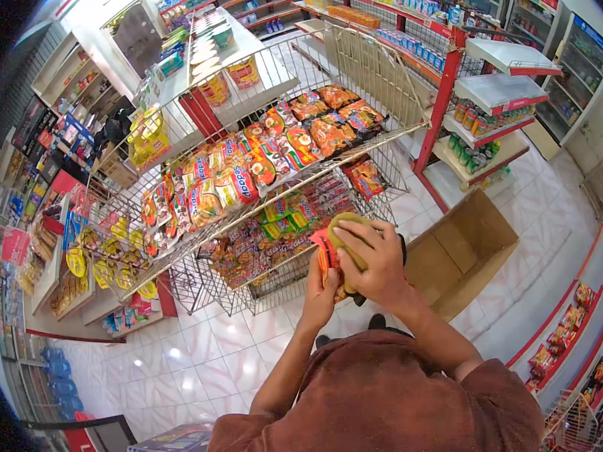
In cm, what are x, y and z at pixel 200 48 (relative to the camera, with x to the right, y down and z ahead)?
(-48.6, -81.7, 76.1)

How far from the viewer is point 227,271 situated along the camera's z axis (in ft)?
3.627

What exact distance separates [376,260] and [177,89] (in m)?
1.077

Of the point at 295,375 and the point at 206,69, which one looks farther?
the point at 206,69

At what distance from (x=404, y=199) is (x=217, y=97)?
1344 mm

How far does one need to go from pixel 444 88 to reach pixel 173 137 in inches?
46.94

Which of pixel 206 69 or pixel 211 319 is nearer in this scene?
pixel 206 69

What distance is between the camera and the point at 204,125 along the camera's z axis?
2.043 feet

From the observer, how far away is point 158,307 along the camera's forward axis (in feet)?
4.659

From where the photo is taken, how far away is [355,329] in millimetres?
1223

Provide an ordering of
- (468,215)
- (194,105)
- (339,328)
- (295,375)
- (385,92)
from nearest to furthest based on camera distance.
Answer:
(295,375), (385,92), (194,105), (468,215), (339,328)

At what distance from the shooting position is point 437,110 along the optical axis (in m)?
0.967

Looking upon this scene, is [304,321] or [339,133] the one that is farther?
[339,133]

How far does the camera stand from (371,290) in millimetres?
329

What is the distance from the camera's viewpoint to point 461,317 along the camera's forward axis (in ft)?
4.198

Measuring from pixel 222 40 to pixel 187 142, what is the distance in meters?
0.672

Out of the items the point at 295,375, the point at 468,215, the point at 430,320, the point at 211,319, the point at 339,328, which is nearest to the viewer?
the point at 430,320

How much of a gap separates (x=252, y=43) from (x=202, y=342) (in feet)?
6.212

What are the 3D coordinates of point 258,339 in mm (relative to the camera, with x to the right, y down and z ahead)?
(-296, 750, 1392)

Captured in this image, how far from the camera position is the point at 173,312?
1.565 m

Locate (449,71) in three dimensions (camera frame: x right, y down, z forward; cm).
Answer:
(67.6, -74.5, 74.3)

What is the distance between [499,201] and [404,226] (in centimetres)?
98.9

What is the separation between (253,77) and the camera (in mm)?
616
